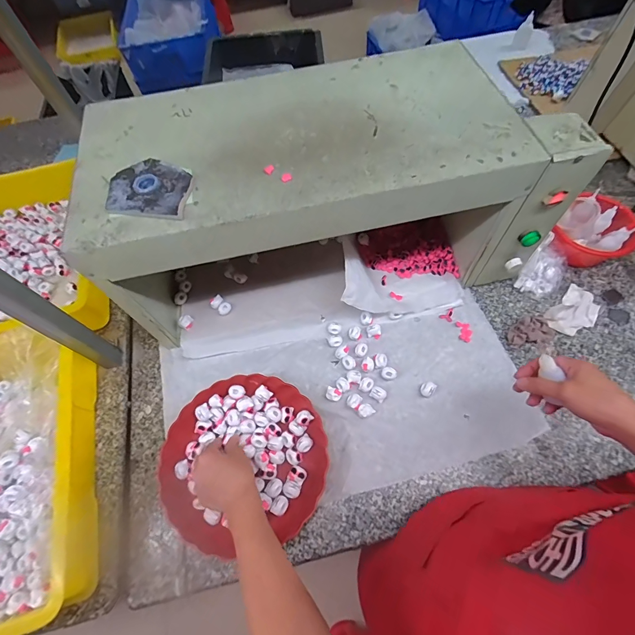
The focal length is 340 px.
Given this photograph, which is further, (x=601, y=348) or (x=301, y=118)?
(x=601, y=348)

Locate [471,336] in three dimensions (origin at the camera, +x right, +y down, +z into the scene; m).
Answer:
(0.279, 0.034, 0.622)

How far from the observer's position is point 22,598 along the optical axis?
44.4 cm

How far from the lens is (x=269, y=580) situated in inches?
13.00

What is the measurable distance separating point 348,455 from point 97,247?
0.449 m

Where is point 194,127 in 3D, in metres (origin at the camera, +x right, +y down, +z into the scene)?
(-0.175, -0.271, 0.488)

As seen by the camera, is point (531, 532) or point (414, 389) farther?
point (414, 389)

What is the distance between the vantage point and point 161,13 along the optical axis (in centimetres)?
180.3

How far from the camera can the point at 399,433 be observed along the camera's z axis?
554 mm

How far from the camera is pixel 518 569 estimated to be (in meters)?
0.233

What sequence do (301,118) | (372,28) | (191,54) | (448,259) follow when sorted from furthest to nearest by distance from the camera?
(372,28) > (191,54) > (448,259) > (301,118)

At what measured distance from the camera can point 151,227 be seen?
40.1 cm

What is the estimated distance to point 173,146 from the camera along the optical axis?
0.467 m

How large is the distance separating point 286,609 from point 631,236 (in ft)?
2.537

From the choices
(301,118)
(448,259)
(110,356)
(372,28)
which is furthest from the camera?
(372,28)

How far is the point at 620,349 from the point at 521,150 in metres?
0.417

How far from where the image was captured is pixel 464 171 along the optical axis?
0.414 metres

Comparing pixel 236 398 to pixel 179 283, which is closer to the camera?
pixel 236 398

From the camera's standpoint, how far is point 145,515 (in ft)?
1.691

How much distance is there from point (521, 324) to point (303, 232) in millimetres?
429

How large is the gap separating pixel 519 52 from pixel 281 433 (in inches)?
49.66

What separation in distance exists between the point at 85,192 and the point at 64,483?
1.299 ft

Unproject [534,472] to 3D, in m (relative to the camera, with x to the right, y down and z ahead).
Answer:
(0.329, 0.234, 0.519)
